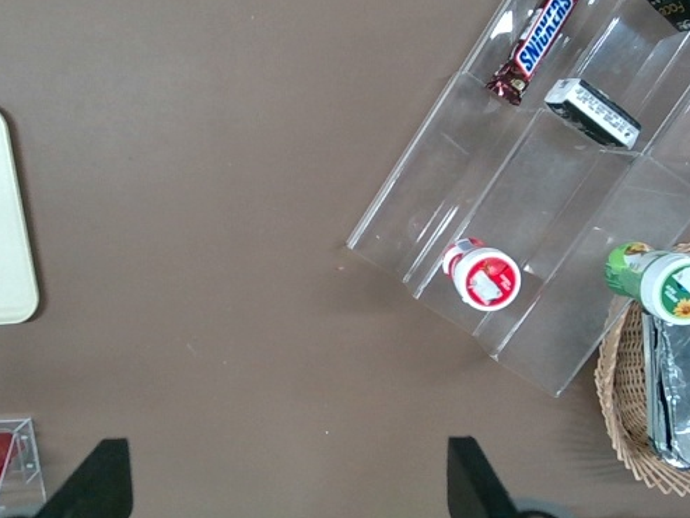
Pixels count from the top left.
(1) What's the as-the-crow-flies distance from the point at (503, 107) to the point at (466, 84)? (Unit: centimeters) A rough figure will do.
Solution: ~5cm
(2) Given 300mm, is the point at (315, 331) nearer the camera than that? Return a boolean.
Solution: false
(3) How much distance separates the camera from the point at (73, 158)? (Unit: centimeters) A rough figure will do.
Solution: ~59cm
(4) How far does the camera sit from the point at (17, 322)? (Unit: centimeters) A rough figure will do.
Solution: ~62cm
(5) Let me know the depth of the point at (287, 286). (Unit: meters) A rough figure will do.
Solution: ~0.63m
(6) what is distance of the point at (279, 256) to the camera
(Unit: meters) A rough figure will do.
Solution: ~0.62m
